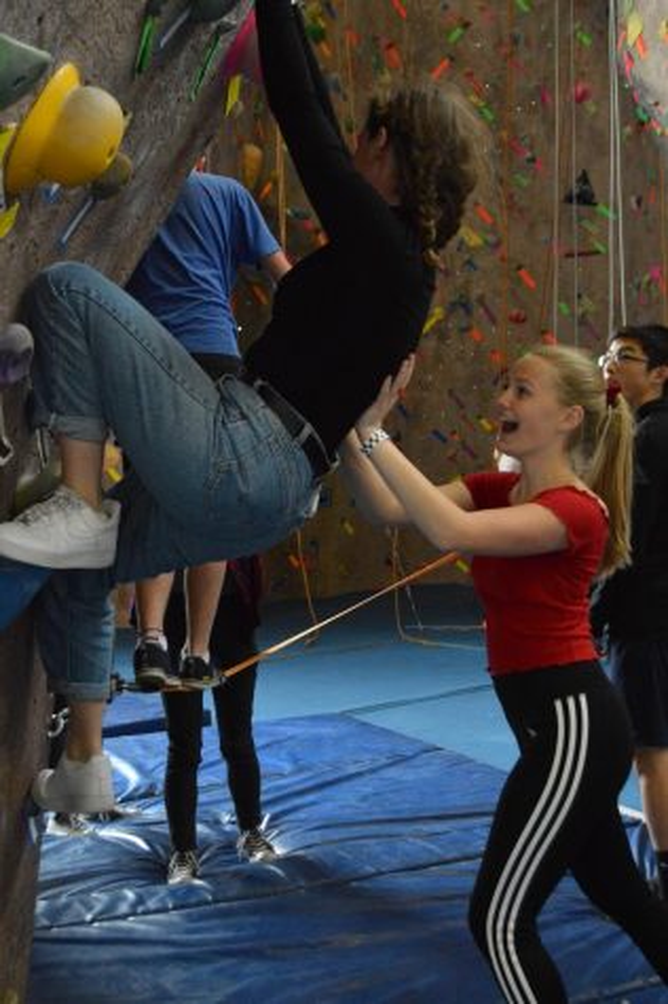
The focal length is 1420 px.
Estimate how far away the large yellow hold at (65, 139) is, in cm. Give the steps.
Opposite edges: (87, 85), (13, 198)
Physical size ≈ 16.9 cm
Size in the image = √((87 − 13)² + (198 − 85)²) = 135 px
Distance = focal length × physical size / size in the image = 1420 × 16.9 / 135 = 177.8 cm
